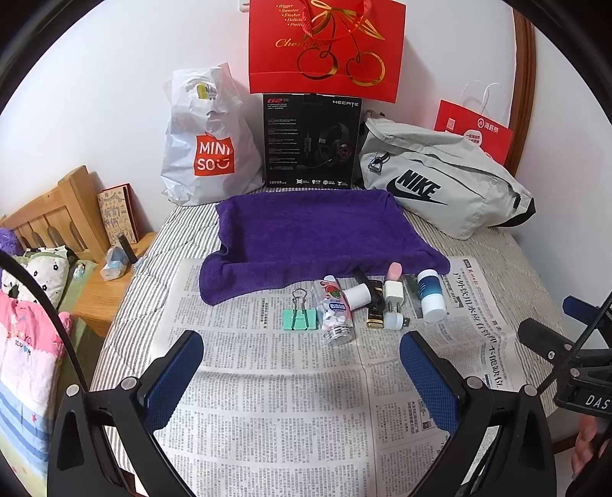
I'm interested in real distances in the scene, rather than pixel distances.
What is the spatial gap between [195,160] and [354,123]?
346 millimetres

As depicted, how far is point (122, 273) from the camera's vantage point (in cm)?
56.7

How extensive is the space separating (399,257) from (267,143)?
0.37 meters

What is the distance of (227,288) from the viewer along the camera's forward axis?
31.8 centimetres

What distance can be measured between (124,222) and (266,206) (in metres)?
0.57

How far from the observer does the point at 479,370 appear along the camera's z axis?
0.752 ft

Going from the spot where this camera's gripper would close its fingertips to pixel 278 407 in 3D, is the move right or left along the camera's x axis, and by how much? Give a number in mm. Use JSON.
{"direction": "left", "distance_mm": 25}

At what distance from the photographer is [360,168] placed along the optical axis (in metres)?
0.53

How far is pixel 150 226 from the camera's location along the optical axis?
28.58 inches

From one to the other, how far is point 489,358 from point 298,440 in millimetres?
281

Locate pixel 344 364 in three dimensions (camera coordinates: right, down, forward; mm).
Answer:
(49, 116, 253)

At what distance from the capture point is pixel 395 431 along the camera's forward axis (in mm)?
191

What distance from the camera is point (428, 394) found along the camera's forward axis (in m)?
0.07

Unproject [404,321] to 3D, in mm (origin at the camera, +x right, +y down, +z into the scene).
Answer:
(137, 76, 289)

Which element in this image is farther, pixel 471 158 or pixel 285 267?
pixel 471 158

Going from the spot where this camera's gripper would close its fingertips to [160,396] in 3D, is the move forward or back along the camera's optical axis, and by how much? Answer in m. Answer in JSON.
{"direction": "back", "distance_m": 0.068}

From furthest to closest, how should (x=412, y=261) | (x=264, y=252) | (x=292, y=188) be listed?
(x=292, y=188) → (x=264, y=252) → (x=412, y=261)

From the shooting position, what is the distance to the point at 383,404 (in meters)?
0.21

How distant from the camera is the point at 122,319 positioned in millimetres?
283

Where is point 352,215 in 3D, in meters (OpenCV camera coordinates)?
(0.101, -0.103, 0.468)

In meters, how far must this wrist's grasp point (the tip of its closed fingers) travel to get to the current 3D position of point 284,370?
0.15

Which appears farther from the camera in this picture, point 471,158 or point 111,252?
point 111,252

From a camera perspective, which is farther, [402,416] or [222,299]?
[222,299]

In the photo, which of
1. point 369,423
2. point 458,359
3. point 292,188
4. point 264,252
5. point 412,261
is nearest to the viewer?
point 369,423

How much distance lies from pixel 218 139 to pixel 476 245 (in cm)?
58.0

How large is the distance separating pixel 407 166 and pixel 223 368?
50.5 cm

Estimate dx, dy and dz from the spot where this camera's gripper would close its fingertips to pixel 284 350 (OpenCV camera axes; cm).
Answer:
(-2.2, 6.7, 13.8)
